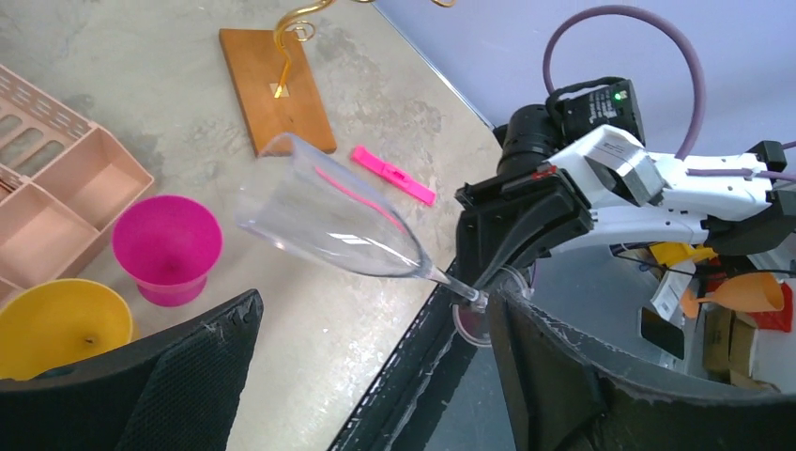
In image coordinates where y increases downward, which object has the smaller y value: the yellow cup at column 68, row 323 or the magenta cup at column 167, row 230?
the magenta cup
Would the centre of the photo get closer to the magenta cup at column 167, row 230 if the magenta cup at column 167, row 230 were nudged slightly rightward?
yes
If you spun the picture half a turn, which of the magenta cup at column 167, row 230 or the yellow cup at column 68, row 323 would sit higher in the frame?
the yellow cup
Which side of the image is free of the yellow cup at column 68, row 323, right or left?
right
